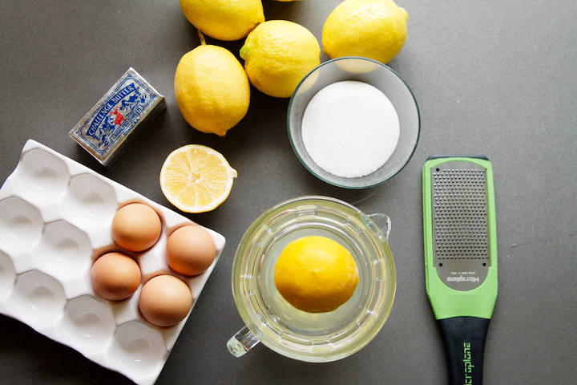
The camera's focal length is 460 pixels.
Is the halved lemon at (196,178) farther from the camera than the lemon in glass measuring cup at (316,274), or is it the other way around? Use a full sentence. When the halved lemon at (196,178) and the lemon in glass measuring cup at (316,274) are compared by camera distance, the farther is the halved lemon.
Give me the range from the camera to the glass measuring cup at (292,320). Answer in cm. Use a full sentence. The camera is separated from the glass measuring cup at (292,320) by 39.7 cm.
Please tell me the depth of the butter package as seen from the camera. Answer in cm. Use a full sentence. Judging by eye, the butter package is 42.5 cm from the camera.
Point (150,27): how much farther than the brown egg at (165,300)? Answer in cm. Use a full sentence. Measured from the camera, point (150,27) sits behind the brown egg at (165,300) by 7.6 cm.
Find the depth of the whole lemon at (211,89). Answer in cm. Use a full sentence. The whole lemon at (211,89) appears at a camera distance of 39.5 cm.
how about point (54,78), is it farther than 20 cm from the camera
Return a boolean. true
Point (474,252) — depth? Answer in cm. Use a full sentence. In camera coordinates, point (474,252) has a depth of 44.3 cm.
